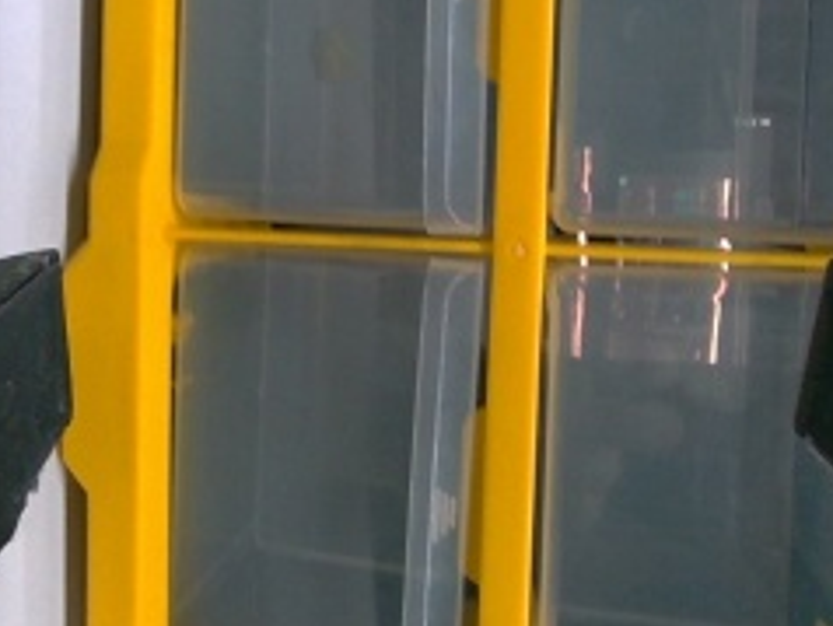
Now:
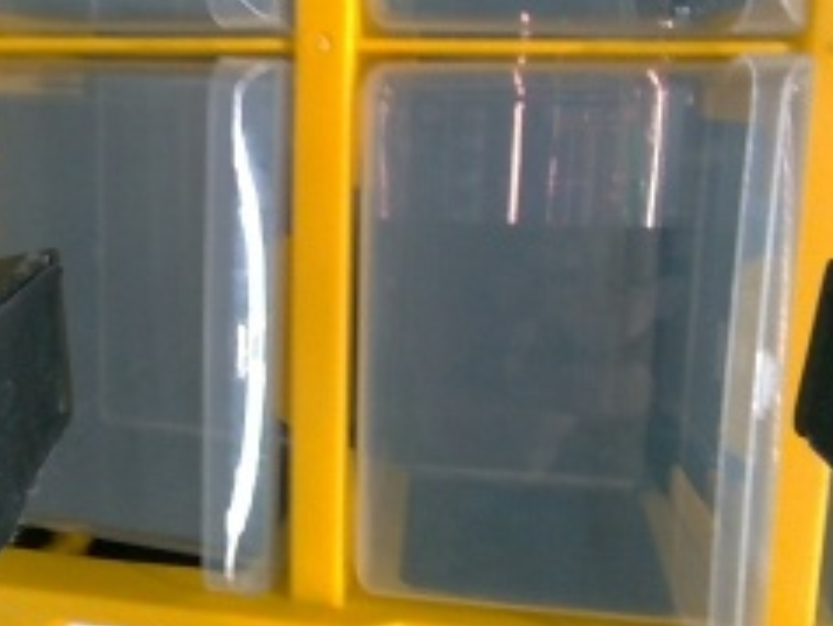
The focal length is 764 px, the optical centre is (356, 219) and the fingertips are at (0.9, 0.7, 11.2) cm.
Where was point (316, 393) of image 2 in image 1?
[504, 551]
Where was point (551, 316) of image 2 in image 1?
[717, 490]
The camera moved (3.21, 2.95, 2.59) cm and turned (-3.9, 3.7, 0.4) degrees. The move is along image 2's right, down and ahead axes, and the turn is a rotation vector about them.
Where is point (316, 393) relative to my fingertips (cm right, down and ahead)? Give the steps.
Same point in image 1: (504, 551)
Lens distortion: small
Without the rotation = (504, 551) rotated by (3.9, -3.7, -0.4) degrees = (452, 487)
Parallax in x = 452 − 316 = 136 px
Pixels from centre = 452 − 356 = 96 px
Depth = (focal length × move right − pixels from centre × move ahead) ÷ parallax = (764 × 3.21 − 96 × 2.59) ÷ 136 = (2452.44 − 248.64) ÷ 136 = 2203.8 ÷ 136 = 16.2 cm
Right of the camera = (x − centre x) × depth ÷ focal length = (316 − 356) × 16.2 ÷ 764 = -0.8 cm
Down from the camera = (y − centre y) × depth ÷ focal length = (393 − 219) × 16.2 ÷ 764 = 3.7 cm
Offset = (right, down, depth) − fingertips = (-0.8, 3.7, 16.2) − (0.9, 0.7, 11.2) = (-1.7, 3.0, 5.0) cm
Is that point where the fingertips would close? no
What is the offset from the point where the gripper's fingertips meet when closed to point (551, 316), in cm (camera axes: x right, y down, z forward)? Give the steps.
Same point in image 1: (717, 490)
Lens distortion: small
Without the rotation = (717, 490) rotated by (3.9, -3.7, -0.4) degrees = (653, 424)
Parallax in y = 424 − 316 = 108 px
Pixels from centre = 424 − 219 = 205 px
Depth = (focal length × move down − pixels from centre × move ahead) ÷ parallax = (764 × 2.95 − 205 × 2.59) ÷ 108 = (2253.8 − 530.95) ÷ 108 = 1722.85 ÷ 108 = 16.0 cm
Right of the camera = (x − centre x) × depth ÷ focal length = (551 − 356) × 16.0 ÷ 764 = 4.1 cm
Down from the camera = (y − centre y) × depth ÷ focal length = (316 − 219) × 16.0 ÷ 764 = 2.0 cm
Offset = (right, down, depth) − fingertips = (4.1, 2.0, 16.0) − (0.9, 0.7, 11.2) = (3.2, 1.3, 4.8) cm
Is that point where the fingertips would close? no
